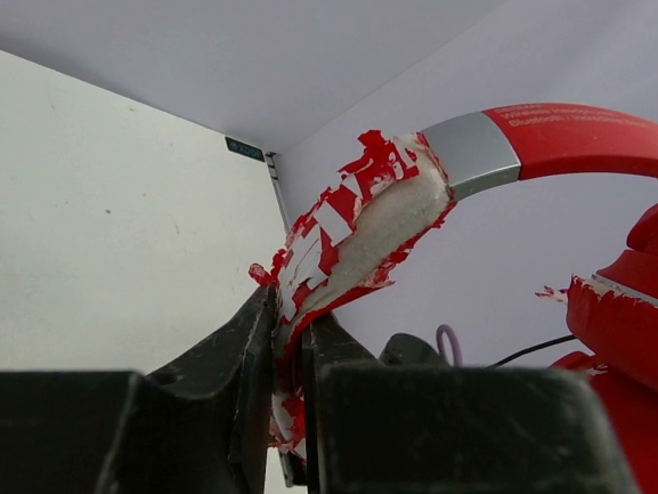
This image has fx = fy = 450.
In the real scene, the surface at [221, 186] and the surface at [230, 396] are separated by 0.778 m, point to point.
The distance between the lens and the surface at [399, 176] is 0.093 m.
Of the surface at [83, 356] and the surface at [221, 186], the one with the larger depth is the surface at [221, 186].
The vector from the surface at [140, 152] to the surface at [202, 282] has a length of 0.225 m.
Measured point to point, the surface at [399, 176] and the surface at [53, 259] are 0.534 m apart.
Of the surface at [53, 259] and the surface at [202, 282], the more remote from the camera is the surface at [202, 282].
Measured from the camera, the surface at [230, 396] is 0.062 m away.
